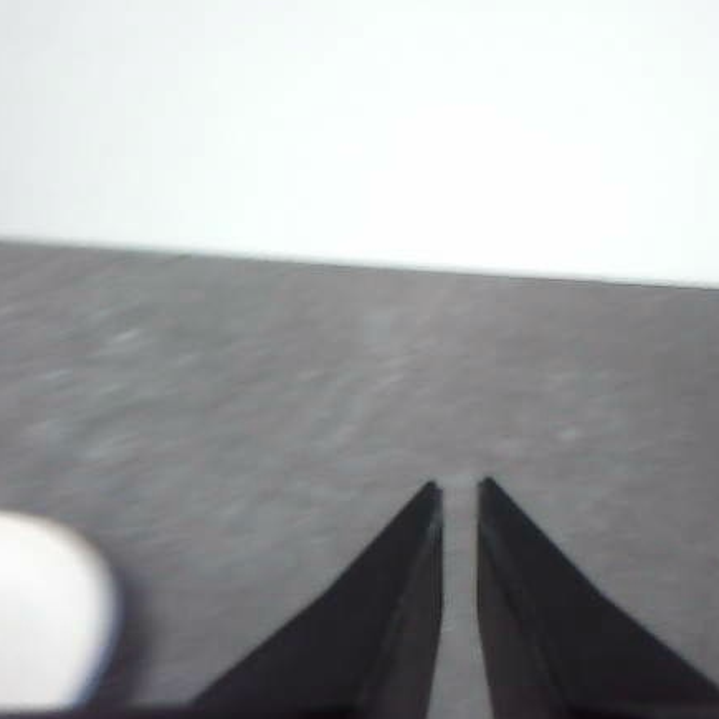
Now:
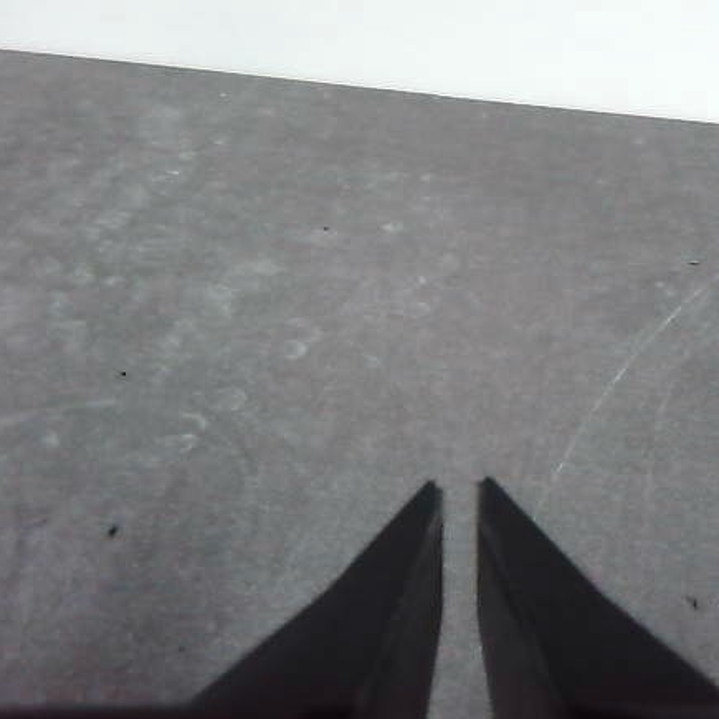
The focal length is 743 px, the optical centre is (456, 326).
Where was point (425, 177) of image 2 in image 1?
[597, 376]
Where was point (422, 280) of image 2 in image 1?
[596, 492]
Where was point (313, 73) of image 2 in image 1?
[496, 267]
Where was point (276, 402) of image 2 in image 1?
hidden
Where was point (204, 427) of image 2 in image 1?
hidden
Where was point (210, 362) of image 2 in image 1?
hidden
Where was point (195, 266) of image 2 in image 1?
[408, 479]
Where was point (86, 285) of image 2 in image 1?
[328, 498]
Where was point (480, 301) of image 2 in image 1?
[649, 517]
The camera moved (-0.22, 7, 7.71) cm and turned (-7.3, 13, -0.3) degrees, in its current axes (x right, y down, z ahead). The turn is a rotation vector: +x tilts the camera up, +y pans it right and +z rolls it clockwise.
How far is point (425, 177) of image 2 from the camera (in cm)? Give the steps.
Match in image 1: (597, 376)
Lens distortion: small
Corrected for the turn = (597, 376) rotated by (7.3, -13, 0.3) degrees = (426, 281)
Shift in y = 281 - 177 = 104 px
Pixels from centre = 281 - 326 = -45 px
Depth = (focal length × move down - pixels from centre × move ahead) / shift = (743 × 7 - (-45) × 7.71) / 104 = (5201 - (-346.95)) / 104 = 5547.95 / 104 = 53.3 cm
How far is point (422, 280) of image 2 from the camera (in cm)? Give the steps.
Match in image 1: (596, 492)
Lens distortion: small
Corrected for the turn = (596, 492) rotated by (7.3, -13, 0.3) degrees = (424, 393)
Shift in y = 393 - 280 = 113 px
Pixels from centre = 393 - 326 = 67 px
Depth = (focal length × move down - pixels from centre × move ahead) / shift = (743 × 7 - 67 × 7.71) / 113 = (5201 - 516.57) / 113 = 4684.43 / 113 = 41.5 cm
